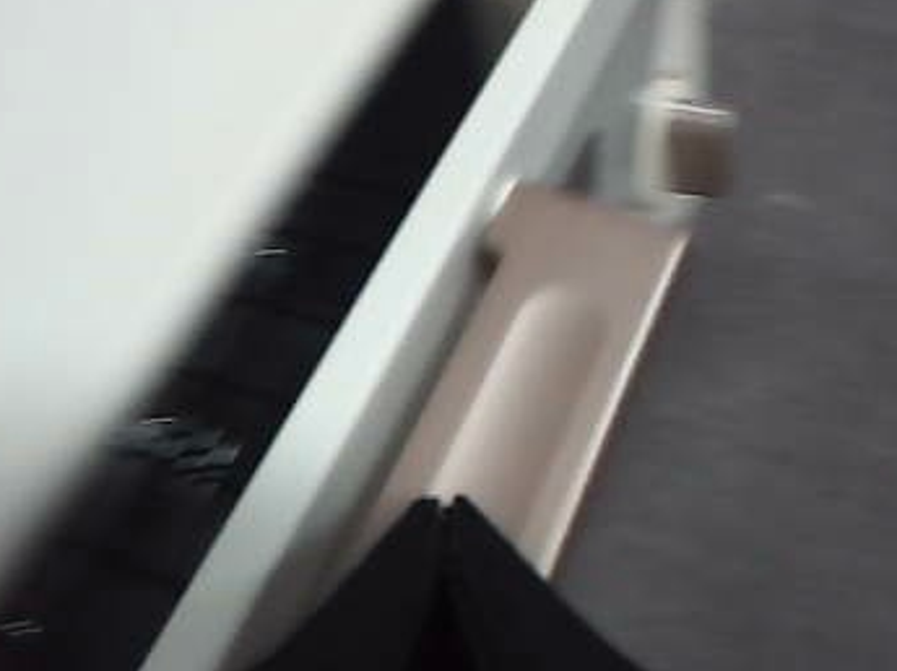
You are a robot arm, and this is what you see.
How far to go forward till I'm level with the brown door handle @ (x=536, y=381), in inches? 1.2 inches.
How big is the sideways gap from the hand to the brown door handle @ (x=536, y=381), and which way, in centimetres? Right 1.1 centimetres.
